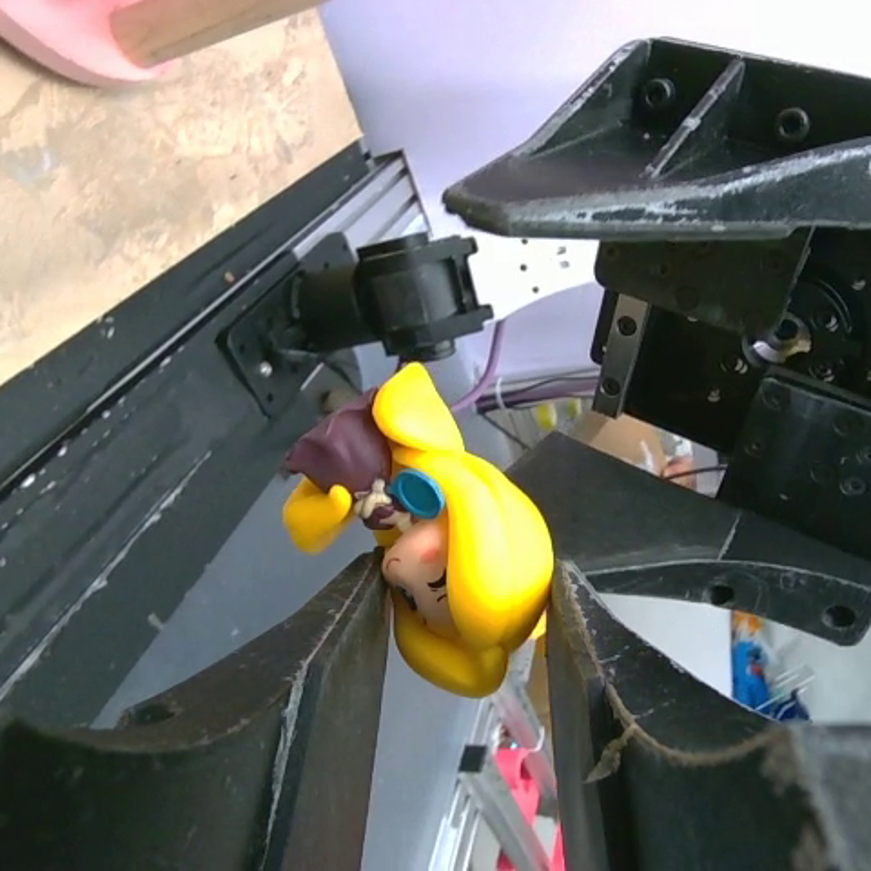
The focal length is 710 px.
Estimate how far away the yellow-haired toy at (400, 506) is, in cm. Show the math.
True size: about 5.3 cm
Edge pixels: (329, 417), (514, 648)
Size in pixels = sqrt((514 - 329)^2 + (648 - 417)^2) = 296 px
Depth = focal length * true size / size in pixels = 710 * 5.3 / 296 = 12.7 cm
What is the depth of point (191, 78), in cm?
47.7
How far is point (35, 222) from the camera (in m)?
0.357
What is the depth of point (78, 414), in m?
0.369
